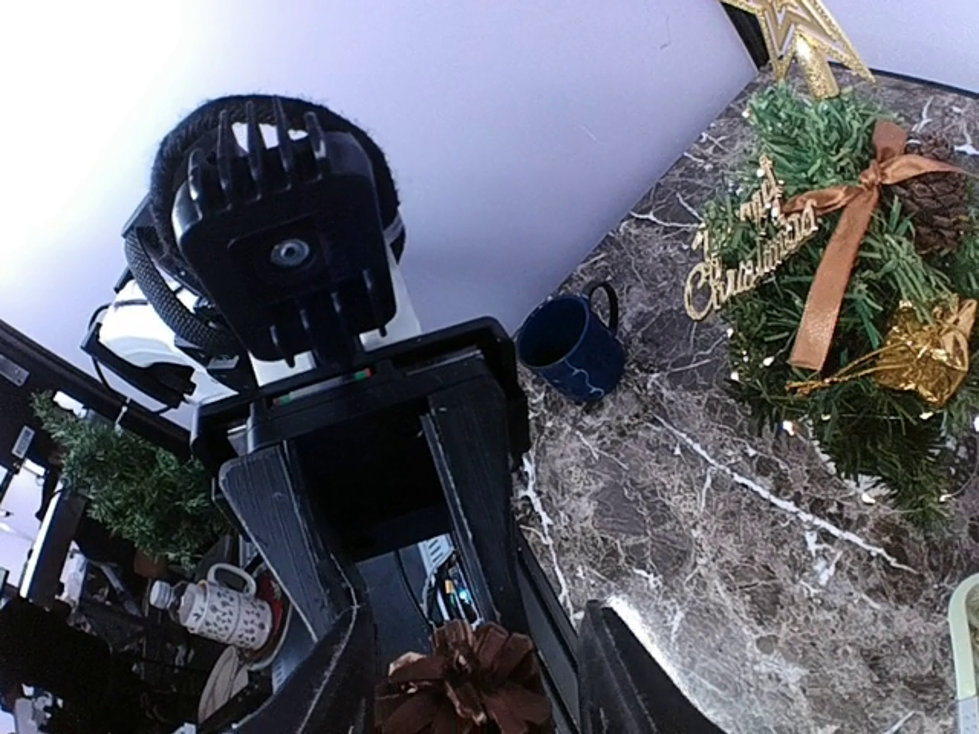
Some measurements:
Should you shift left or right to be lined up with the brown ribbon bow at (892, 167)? Right.
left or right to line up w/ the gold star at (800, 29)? Right.
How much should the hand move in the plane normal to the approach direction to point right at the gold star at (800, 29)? 0.122 m right, 0.141 m up.
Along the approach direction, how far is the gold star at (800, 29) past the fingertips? 0.122 m.
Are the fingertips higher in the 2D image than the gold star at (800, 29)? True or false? False.
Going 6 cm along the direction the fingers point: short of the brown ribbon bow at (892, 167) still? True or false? True.
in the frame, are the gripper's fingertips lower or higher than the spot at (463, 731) Higher.
